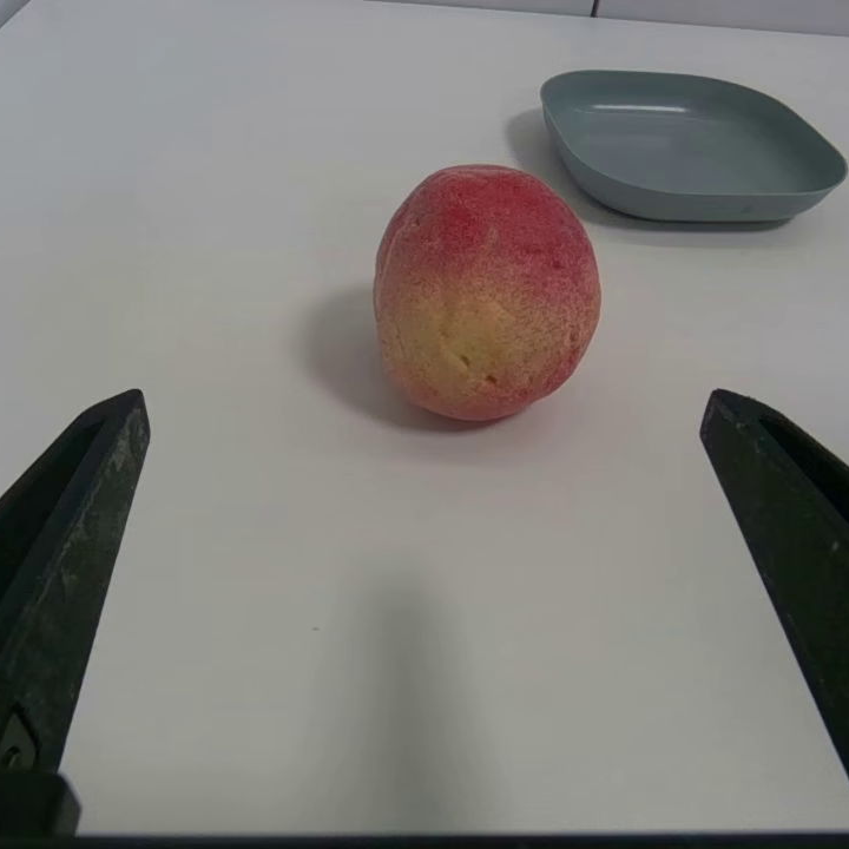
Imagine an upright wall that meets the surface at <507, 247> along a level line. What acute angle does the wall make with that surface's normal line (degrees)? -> 37°
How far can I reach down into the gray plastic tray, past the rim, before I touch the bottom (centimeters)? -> 2.0 cm
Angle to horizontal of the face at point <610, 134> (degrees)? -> 10°
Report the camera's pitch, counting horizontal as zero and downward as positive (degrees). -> 44°
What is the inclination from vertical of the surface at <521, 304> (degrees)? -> 33°
